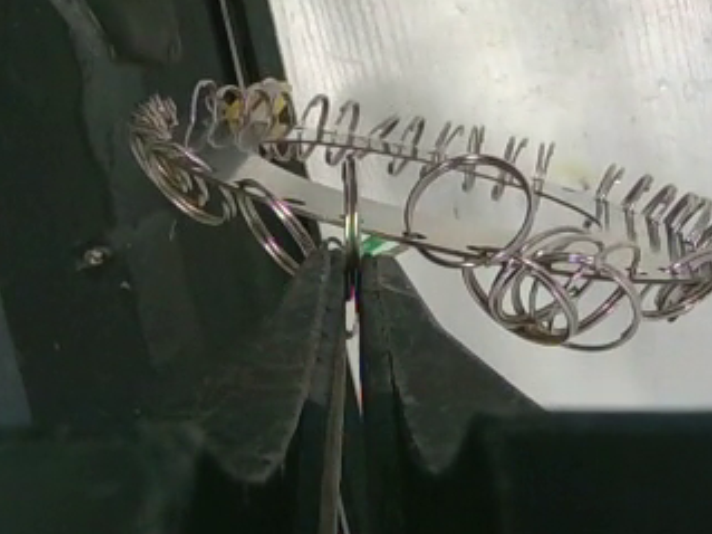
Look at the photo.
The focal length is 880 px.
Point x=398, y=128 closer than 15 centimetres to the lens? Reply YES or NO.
NO.
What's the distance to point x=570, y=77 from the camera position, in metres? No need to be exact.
Roughly 0.33 metres from the viewpoint.
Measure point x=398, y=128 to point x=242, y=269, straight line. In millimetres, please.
Roughly 90 millimetres.
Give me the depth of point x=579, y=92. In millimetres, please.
Estimated at 327 millimetres.
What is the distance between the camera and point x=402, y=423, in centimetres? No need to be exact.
Point x=402, y=423 sits about 8 centimetres away.
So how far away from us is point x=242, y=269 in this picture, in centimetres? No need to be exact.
Estimated at 37 centimetres.
